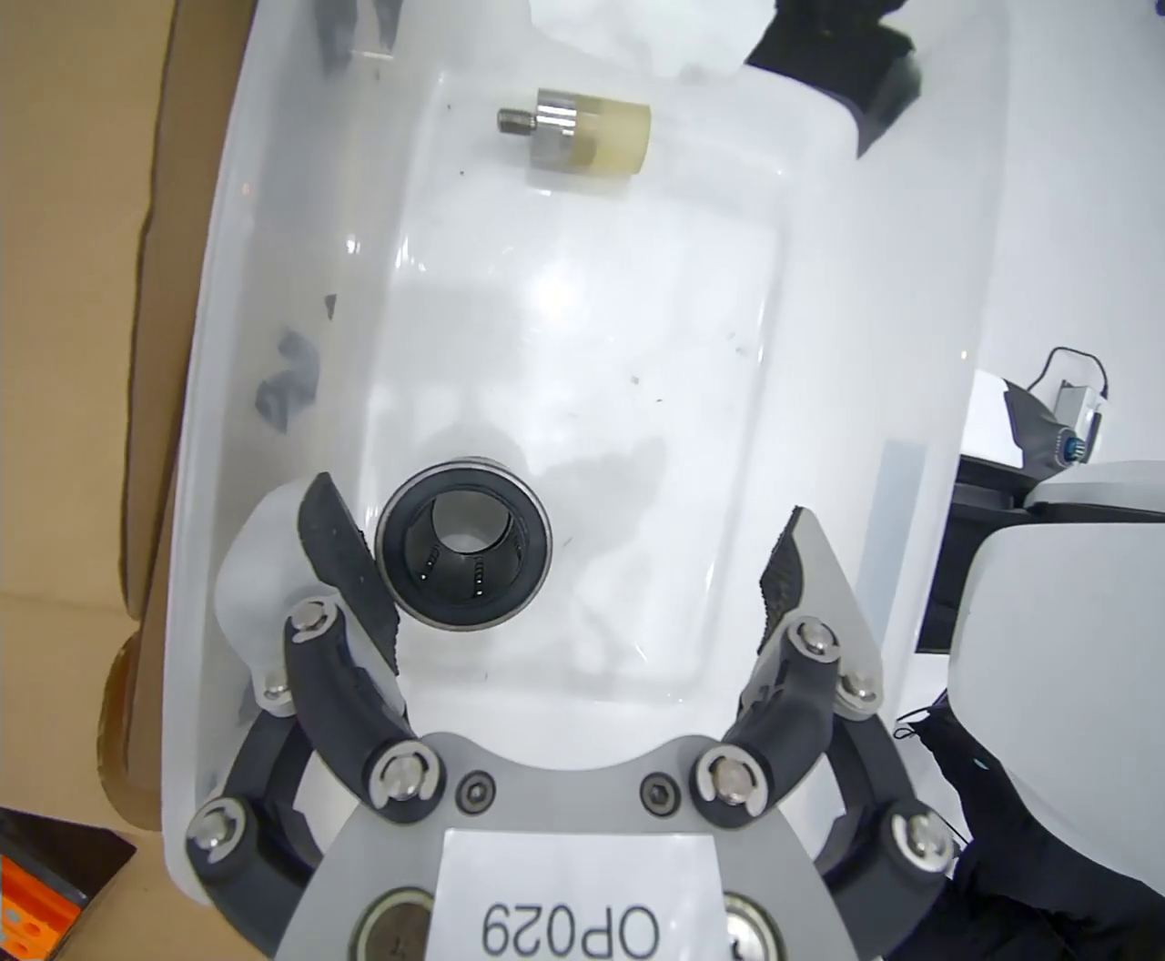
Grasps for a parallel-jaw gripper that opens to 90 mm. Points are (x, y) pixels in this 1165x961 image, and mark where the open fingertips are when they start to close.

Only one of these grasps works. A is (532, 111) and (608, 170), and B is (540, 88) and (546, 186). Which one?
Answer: B

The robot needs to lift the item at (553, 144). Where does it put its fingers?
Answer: [[576, 67], [576, 218]]

